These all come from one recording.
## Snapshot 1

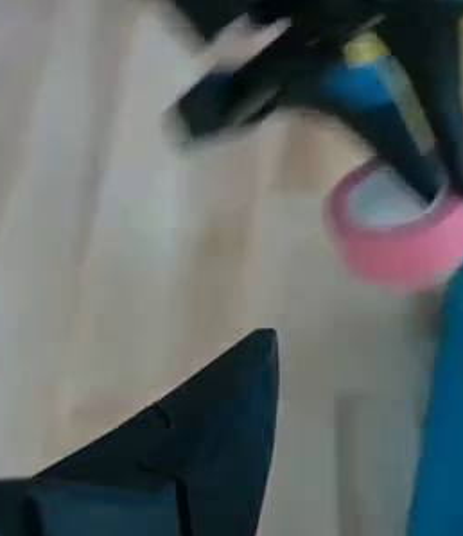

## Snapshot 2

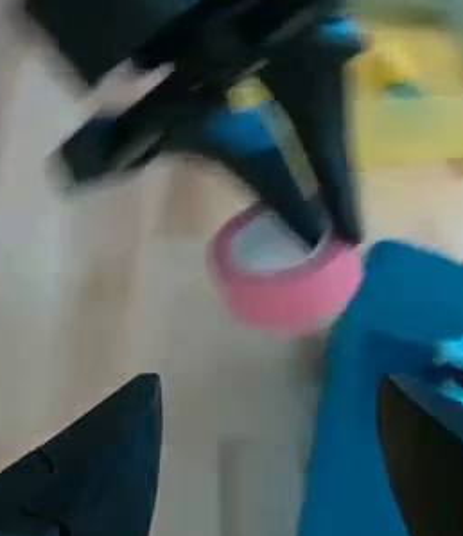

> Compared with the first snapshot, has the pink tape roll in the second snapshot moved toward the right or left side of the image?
left
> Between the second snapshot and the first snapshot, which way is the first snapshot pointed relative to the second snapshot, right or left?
left
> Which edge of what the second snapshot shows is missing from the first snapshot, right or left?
right
